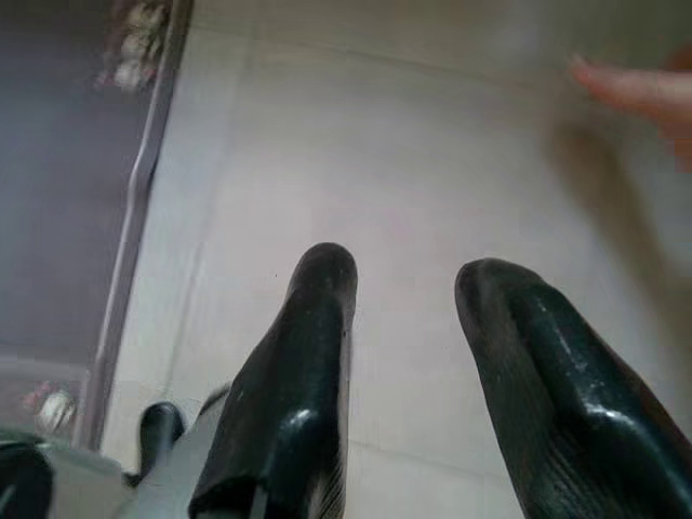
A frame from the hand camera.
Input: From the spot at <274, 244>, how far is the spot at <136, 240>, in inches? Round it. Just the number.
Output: 8
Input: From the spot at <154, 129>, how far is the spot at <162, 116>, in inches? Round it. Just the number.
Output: 1
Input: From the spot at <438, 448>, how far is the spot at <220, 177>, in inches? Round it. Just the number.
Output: 20
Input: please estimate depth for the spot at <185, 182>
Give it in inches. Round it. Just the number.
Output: 27
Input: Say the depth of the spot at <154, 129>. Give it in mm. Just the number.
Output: 694
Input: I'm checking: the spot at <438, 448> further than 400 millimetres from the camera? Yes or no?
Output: yes
